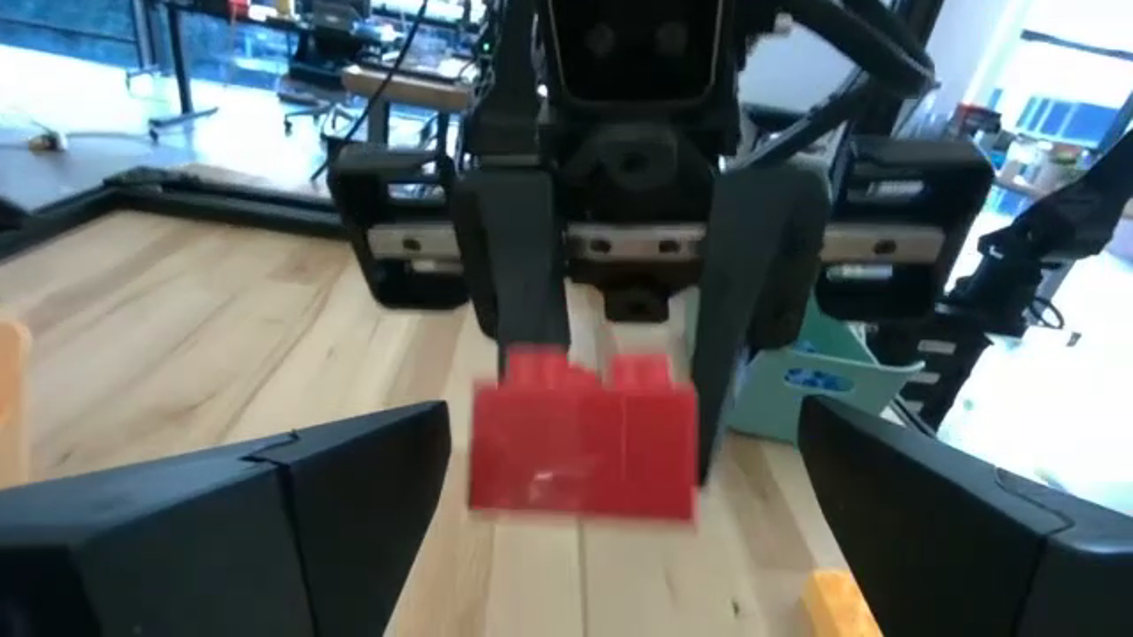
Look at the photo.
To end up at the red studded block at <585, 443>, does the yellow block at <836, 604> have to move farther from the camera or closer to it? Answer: closer
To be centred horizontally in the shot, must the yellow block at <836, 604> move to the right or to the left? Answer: left
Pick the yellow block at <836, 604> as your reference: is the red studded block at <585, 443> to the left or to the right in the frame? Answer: left
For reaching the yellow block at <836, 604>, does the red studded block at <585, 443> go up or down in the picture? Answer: down
